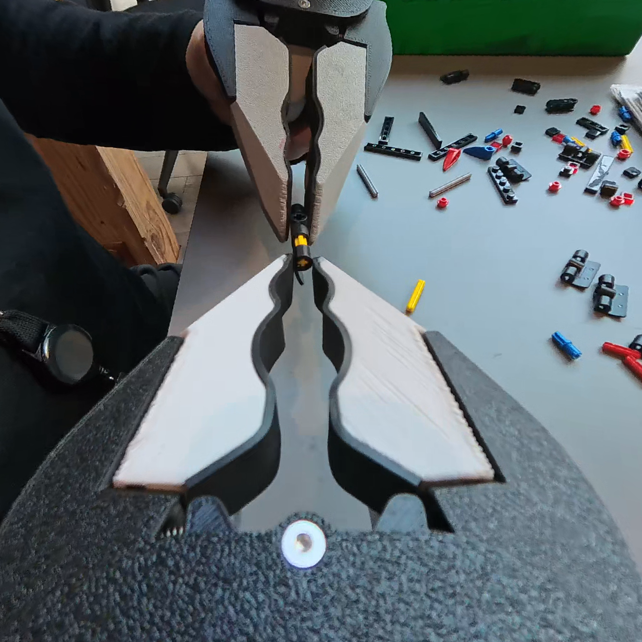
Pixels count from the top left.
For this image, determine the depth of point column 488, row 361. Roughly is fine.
20 centimeters
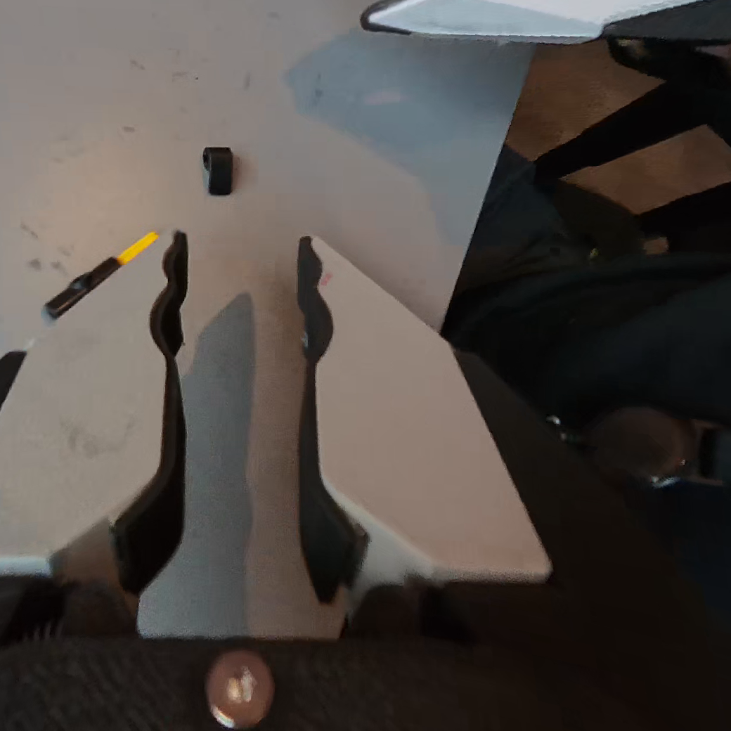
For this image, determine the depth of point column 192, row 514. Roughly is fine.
17 centimeters
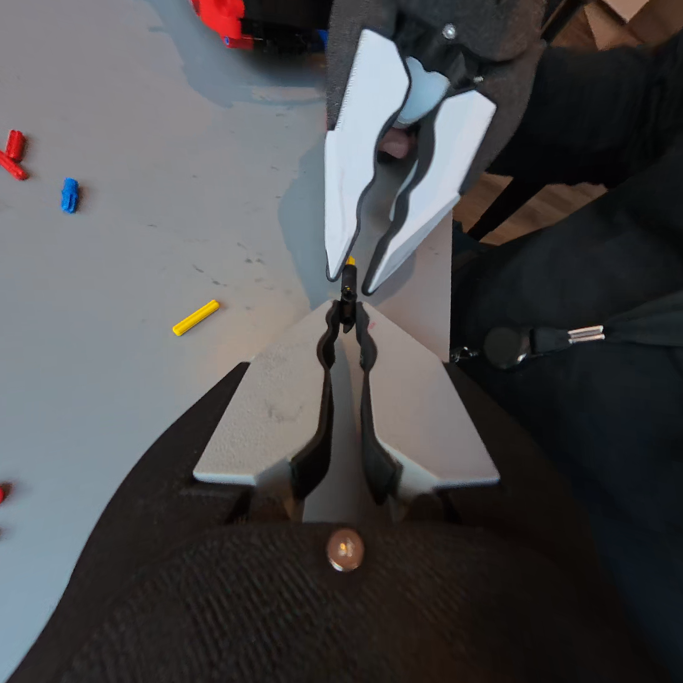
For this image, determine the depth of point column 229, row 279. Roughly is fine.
16 centimeters
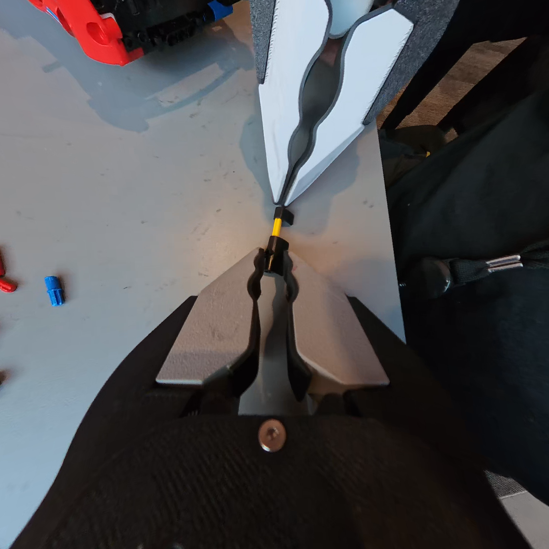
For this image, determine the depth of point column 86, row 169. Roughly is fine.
14 centimeters
